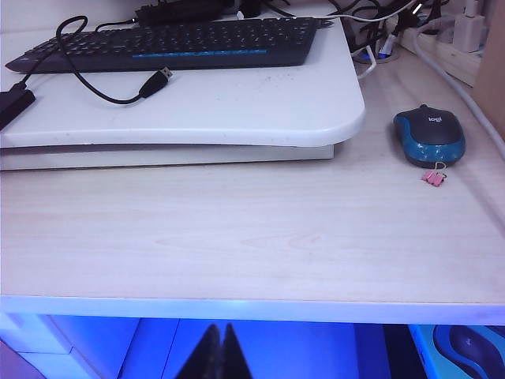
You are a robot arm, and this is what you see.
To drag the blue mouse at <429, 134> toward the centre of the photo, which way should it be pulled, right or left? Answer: left
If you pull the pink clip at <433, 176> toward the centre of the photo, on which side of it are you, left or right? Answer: left
